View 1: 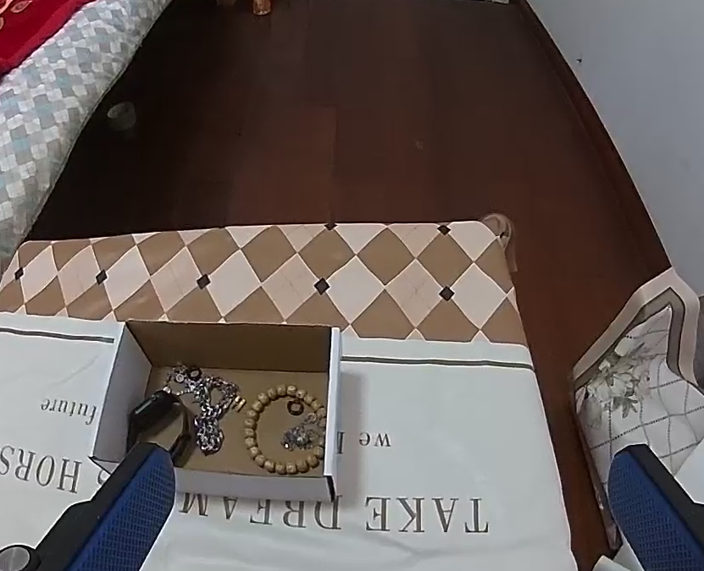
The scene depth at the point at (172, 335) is 416 mm.
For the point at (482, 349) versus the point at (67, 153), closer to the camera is the point at (482, 349).
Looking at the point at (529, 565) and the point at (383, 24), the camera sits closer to the point at (529, 565).
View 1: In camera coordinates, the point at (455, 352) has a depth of 463 mm.
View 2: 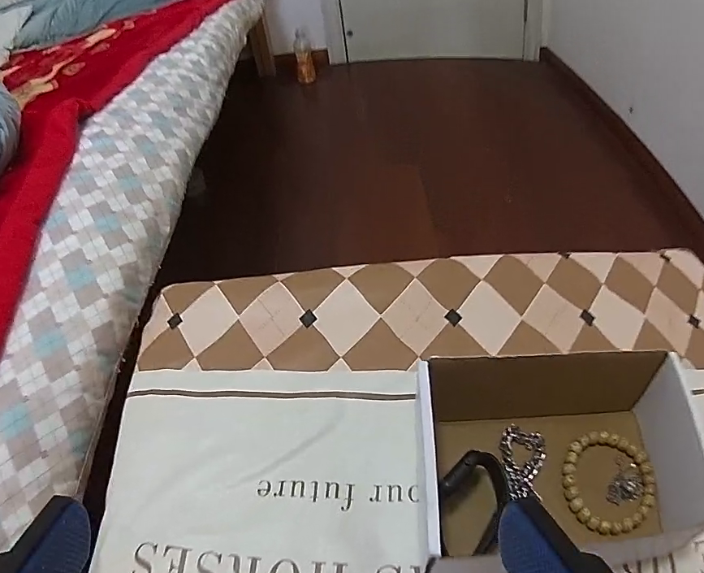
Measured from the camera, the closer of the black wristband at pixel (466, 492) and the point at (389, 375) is the black wristband at pixel (466, 492).
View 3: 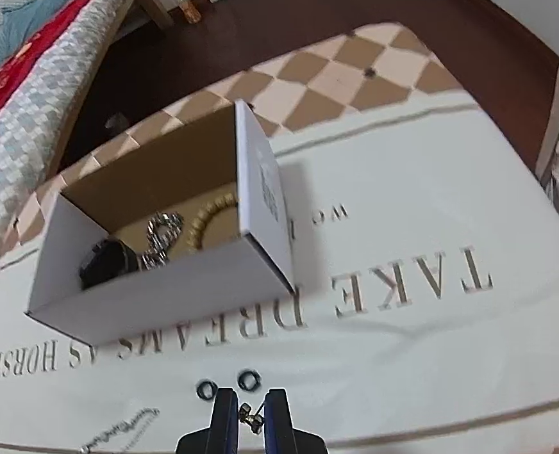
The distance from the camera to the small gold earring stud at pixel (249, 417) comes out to 211 mm.
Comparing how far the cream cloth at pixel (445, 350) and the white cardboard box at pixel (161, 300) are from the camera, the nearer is the cream cloth.
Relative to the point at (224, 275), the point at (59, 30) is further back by 809 mm.
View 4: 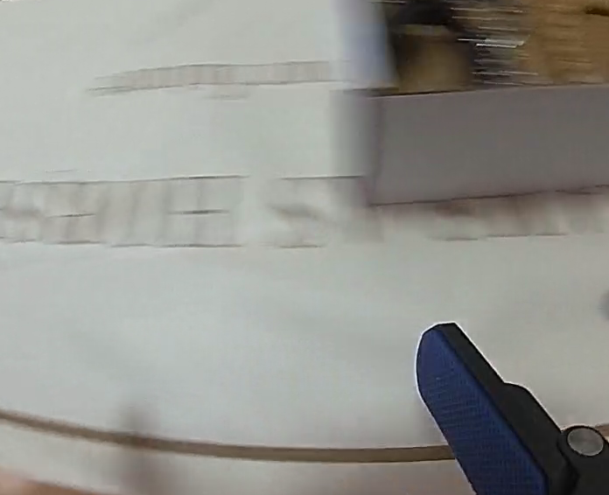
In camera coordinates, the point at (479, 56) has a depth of 213 mm.
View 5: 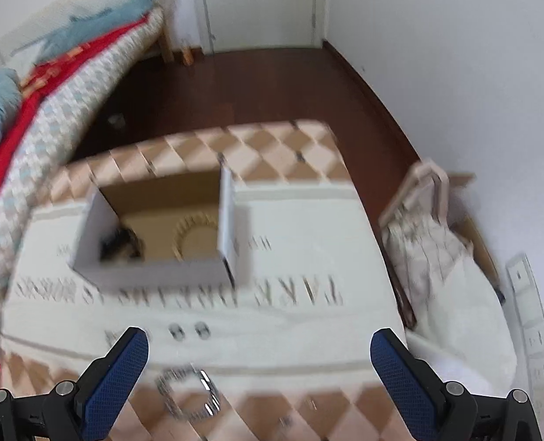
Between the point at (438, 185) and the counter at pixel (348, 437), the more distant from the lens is the point at (438, 185).
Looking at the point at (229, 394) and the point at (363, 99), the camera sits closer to the point at (229, 394).
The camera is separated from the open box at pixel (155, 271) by 247 mm.
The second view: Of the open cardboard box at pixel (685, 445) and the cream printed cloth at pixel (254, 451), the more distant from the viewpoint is the cream printed cloth.
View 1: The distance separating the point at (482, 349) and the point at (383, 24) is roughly 1695 mm.
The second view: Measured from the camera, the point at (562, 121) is 1594 mm away.
